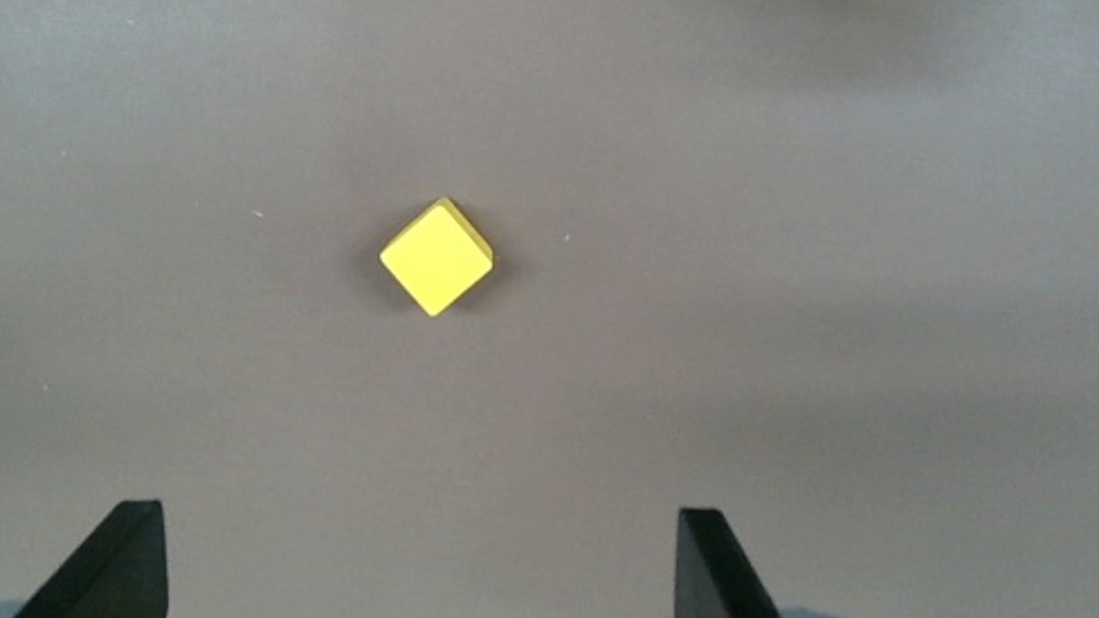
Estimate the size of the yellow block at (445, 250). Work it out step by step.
Actual span ≈ 5.3 cm
Endpoints: (404, 287), (471, 228)
Span in pixels = √((471 - 404)² + (287 - 228)²) = 89 px
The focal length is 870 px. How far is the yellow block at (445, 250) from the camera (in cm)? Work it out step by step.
Depth = focal length · actual span / span in pixels = 870 · 5.3 / 89 = 51.8 cm
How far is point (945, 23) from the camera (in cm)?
53.9
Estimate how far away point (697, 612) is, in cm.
13.2
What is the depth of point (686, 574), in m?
0.14
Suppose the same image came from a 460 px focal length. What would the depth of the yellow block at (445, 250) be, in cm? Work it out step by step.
Depth = focal length · actual span / span in pixels = 460 · 5.3 / 89 = 27.4 cm
